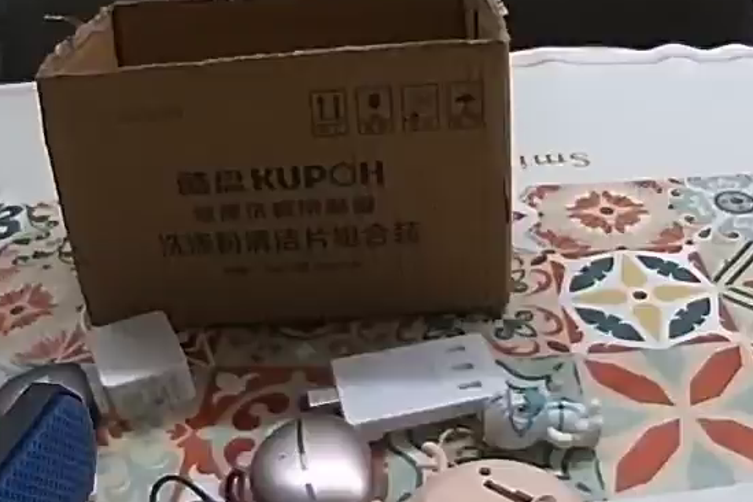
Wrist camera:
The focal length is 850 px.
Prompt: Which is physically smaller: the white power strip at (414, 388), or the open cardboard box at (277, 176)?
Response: the white power strip

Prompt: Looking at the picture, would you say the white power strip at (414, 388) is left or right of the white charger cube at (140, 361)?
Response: right

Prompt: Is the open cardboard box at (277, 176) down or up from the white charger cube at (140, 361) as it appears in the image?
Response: up

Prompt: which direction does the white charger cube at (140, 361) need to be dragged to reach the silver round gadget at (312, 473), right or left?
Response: right

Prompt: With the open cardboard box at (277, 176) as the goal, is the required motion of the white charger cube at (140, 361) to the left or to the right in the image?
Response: right

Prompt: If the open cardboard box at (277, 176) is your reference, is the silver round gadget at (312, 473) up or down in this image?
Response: down

